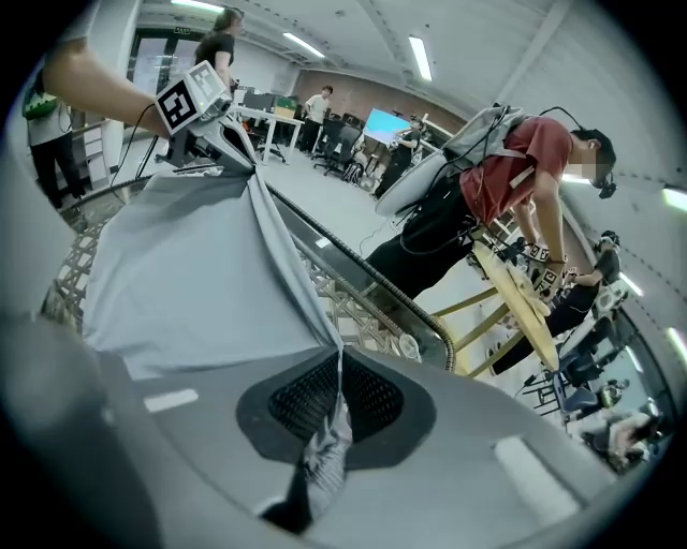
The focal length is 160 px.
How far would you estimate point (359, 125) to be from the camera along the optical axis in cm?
239.6

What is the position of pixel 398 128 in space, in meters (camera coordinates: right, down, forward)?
(1.239, -3.159, 2.904)

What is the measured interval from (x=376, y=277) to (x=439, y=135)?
417.3 centimetres

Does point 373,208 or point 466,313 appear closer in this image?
point 466,313

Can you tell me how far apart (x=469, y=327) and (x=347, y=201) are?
233.4 cm

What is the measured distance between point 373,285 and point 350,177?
335.6 centimetres

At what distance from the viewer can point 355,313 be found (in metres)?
0.217

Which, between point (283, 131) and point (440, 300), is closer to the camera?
point (440, 300)

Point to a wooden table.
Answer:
(515, 295)

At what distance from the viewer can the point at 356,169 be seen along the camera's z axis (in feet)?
9.798

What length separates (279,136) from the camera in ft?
7.354

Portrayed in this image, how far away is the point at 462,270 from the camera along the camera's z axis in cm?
250.6

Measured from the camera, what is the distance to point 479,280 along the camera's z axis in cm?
259.7

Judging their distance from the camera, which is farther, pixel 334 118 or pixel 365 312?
pixel 334 118

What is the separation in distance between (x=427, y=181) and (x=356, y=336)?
0.670m

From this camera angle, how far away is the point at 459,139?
1.480ft

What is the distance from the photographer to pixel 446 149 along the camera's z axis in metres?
0.502

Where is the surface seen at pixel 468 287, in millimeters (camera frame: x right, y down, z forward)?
(1950, 324, 2172)
